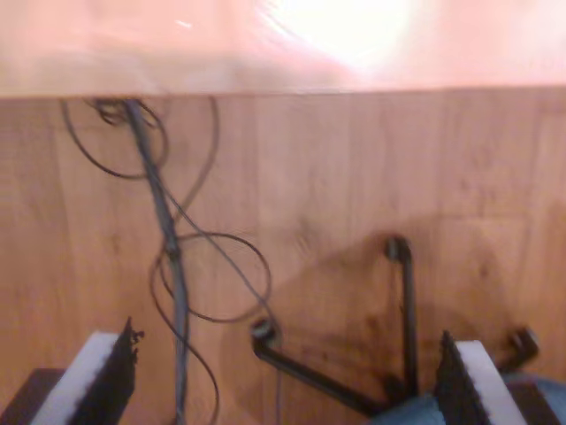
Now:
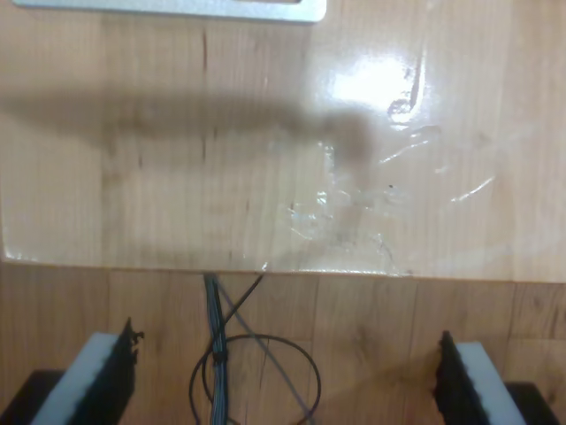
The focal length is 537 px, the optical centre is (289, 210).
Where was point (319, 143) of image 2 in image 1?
out of view
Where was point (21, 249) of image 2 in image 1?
out of view
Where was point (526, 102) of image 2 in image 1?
out of view
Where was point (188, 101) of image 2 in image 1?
out of view
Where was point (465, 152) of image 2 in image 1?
out of view
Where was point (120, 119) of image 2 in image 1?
out of view
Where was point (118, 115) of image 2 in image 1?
out of view
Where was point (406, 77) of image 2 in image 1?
out of view
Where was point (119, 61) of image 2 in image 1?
out of view
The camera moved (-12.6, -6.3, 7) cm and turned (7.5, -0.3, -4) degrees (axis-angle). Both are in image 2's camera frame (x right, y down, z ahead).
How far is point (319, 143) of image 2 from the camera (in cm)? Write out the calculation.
Match in image 1: out of view, so can't triangulate
Depth by eye ≈ 24.1 cm
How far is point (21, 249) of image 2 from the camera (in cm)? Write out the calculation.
Match in image 1: out of view, so can't triangulate
Depth by eye ≈ 24.0 cm
